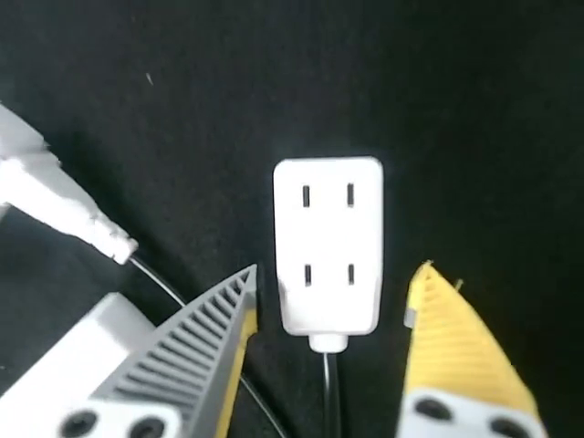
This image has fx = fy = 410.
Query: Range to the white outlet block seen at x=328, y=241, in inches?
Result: Somewhere near 4.8 inches.
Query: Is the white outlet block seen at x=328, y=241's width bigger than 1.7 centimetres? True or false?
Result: True.
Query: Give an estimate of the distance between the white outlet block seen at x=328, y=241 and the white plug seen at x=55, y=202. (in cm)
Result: Roughly 7.8 centimetres.
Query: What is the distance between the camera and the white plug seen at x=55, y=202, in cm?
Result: Maybe 11.7 centimetres.
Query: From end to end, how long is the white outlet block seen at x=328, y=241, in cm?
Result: My estimate is 5.7 centimetres.
